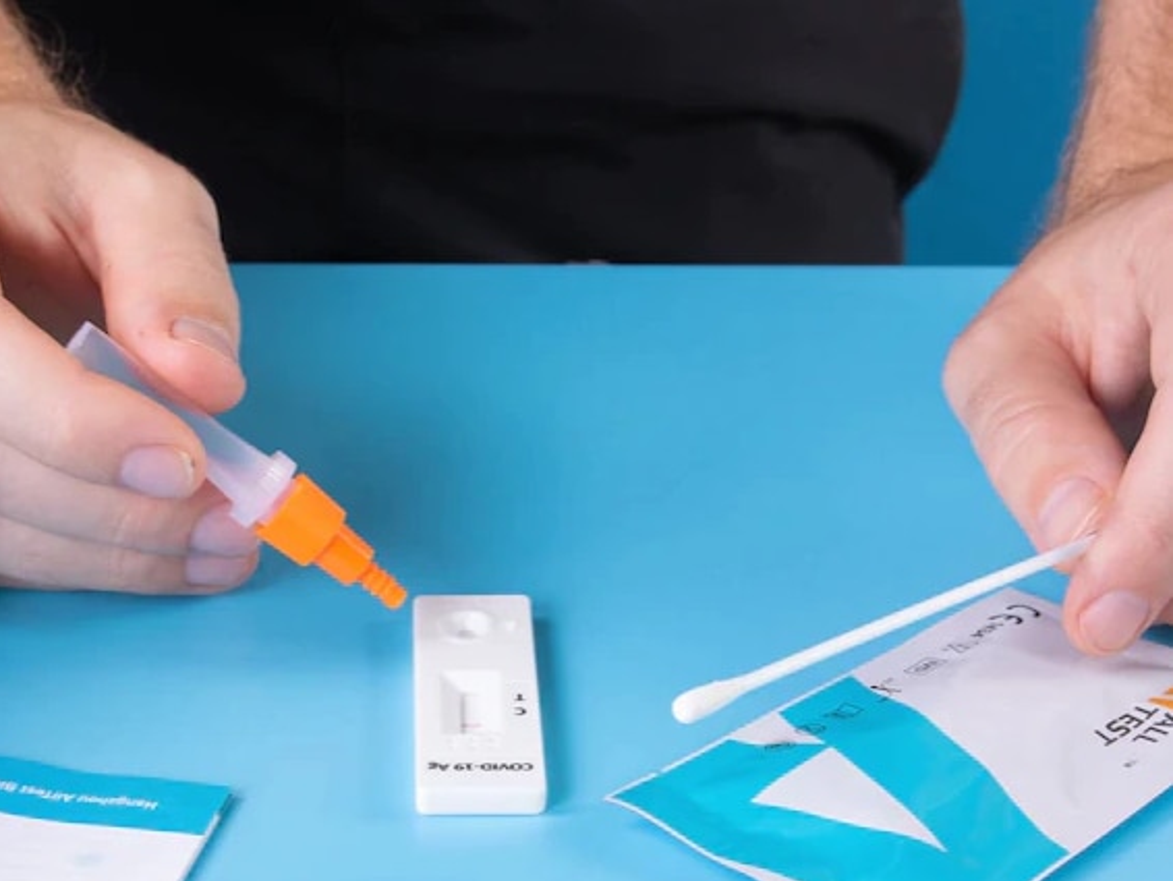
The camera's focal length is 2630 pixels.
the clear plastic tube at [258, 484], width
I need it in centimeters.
1.5cm
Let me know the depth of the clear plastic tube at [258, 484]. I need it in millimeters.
514mm
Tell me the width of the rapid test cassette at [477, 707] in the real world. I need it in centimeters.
2.3cm
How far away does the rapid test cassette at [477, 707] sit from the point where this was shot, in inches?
19.6in
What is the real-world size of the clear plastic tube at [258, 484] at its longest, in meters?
0.082m
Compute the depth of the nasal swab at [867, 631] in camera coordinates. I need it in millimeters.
491mm
